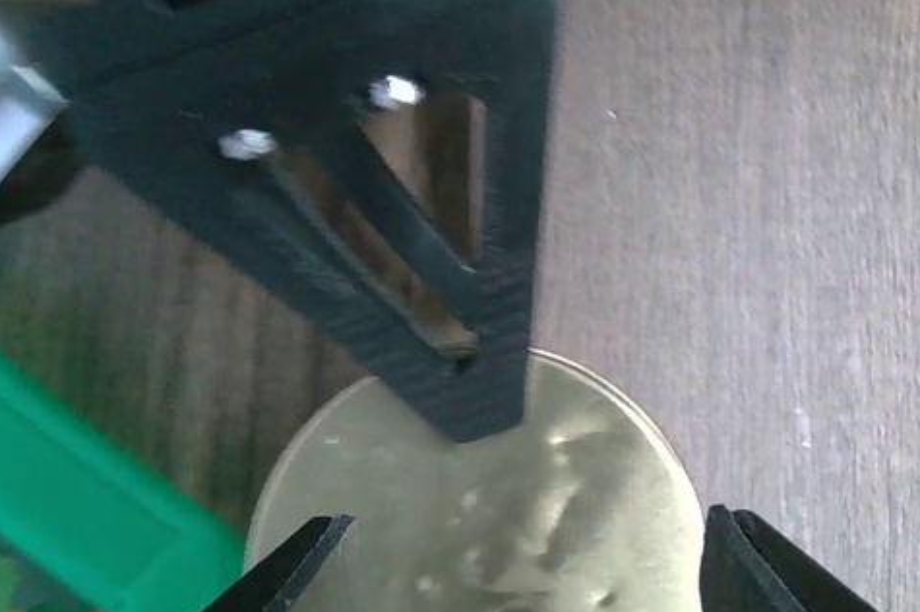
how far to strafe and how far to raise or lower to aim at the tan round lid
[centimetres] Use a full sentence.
Aiming the tool tip at the tan round lid without moving forward requires 0.4 cm to the left and 3.7 cm down.
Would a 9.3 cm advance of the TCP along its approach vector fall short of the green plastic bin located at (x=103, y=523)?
no
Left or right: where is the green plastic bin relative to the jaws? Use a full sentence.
To reach the green plastic bin, the hand has to go left.
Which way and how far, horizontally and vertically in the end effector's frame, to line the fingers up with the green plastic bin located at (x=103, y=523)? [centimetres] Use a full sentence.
The gripper should go 9.2 cm to the left and 4.3 cm down.
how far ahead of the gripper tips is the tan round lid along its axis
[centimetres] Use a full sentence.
Along where the gripper points, the separation between its tips and the tan round lid is 2.9 cm.
